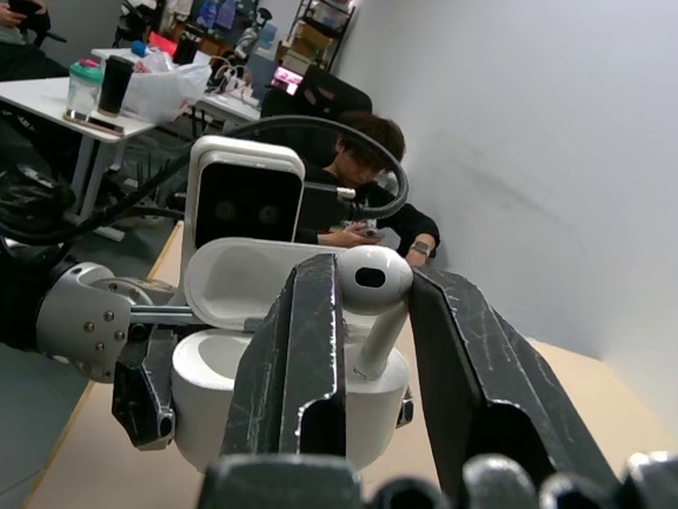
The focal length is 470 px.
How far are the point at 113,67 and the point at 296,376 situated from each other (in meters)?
1.565

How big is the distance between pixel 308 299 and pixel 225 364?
0.081 meters

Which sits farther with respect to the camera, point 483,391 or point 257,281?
point 257,281

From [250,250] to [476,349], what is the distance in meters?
0.118

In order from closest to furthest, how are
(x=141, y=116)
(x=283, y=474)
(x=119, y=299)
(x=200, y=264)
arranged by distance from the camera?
(x=283, y=474), (x=200, y=264), (x=119, y=299), (x=141, y=116)

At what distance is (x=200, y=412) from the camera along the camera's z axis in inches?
4.91

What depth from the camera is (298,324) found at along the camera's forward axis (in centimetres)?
7.0

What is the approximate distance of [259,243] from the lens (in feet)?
0.565

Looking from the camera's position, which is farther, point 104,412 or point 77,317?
point 104,412

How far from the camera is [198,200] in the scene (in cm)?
18.1

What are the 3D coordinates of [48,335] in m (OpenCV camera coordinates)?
(-0.159, 0.044, 0.253)

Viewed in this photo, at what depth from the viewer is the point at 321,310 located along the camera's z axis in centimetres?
7.2

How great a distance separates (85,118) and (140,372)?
1466mm

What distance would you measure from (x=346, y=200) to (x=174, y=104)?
5.226 feet

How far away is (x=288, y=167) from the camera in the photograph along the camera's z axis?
0.603 ft

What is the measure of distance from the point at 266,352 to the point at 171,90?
170.1 centimetres

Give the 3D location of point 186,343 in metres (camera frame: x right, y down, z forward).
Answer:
(-0.047, 0.028, 0.144)

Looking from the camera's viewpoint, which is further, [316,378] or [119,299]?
[119,299]

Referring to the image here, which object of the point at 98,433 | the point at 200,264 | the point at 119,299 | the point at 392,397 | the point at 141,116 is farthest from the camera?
the point at 141,116

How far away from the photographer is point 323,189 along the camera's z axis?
205 mm

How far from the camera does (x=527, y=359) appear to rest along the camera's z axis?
0.066m

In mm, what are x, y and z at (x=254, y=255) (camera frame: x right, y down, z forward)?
(-31, 0, 171)

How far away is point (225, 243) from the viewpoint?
0.162 m
